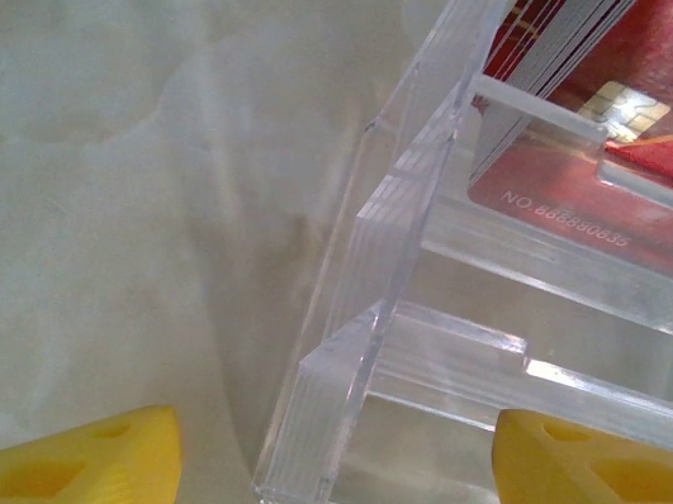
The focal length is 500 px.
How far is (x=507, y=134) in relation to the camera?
8.0cm

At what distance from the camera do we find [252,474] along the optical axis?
0.115 meters

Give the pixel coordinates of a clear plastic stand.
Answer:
[355,364]

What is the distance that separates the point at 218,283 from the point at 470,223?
63mm

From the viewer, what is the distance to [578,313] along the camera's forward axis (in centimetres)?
13.4

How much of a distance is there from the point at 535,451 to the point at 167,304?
0.081 metres

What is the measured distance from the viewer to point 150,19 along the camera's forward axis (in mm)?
117

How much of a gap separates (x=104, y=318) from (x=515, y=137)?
0.093 meters

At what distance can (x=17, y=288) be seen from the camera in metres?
0.108

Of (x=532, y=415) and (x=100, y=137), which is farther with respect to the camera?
(x=100, y=137)

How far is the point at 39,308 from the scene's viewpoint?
0.356 feet

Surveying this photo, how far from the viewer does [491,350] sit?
0.420ft

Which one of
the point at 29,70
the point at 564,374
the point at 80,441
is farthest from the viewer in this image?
the point at 564,374

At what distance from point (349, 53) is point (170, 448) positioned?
0.325 ft

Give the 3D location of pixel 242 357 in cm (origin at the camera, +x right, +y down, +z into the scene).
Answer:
(-2.2, 2.5, 11.6)

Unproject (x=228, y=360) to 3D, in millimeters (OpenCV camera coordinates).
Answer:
(-25, 25, 116)

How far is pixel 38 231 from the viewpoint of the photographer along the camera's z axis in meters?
0.109
